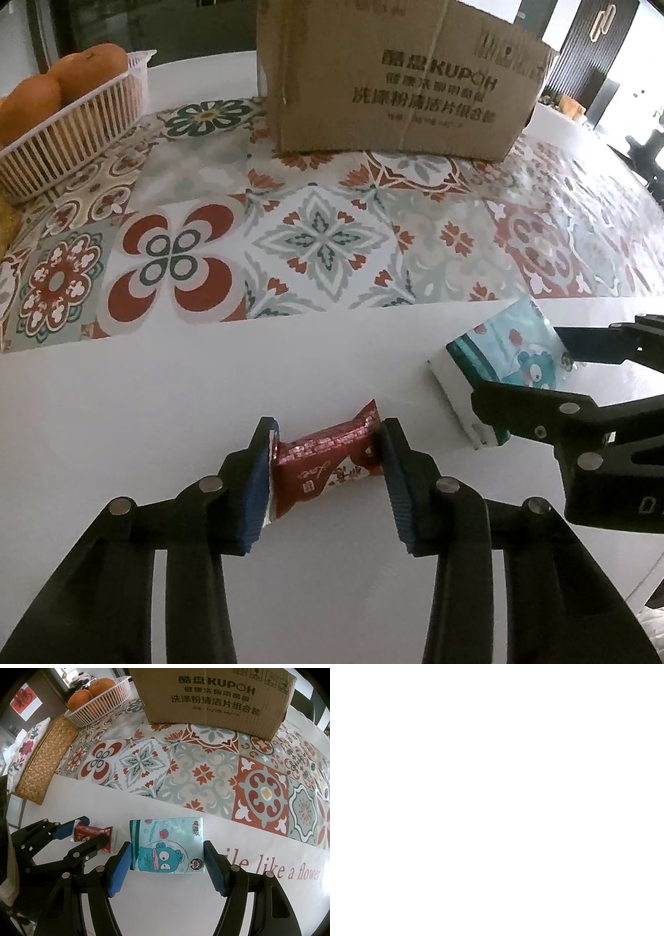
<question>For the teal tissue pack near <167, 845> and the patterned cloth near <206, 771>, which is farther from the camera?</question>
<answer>That's the patterned cloth.</answer>
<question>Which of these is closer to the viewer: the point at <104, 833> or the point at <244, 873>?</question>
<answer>The point at <244, 873> is closer to the camera.</answer>
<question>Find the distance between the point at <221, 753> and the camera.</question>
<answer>It's about 6.3 inches away.</answer>
